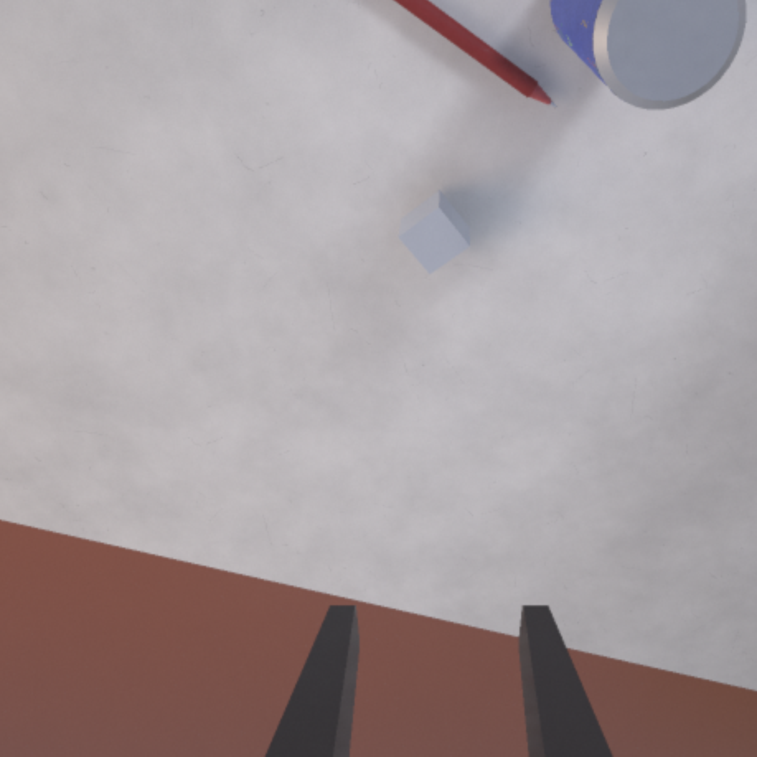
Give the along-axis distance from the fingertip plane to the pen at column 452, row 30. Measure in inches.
12.0 inches.
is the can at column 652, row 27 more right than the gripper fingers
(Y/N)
Y.
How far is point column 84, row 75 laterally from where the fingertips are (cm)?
Left by 19.5 centimetres.
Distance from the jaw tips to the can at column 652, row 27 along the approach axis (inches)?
7.1 inches.
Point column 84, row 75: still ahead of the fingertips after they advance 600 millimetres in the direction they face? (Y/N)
N.
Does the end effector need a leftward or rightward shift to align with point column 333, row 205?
Left.
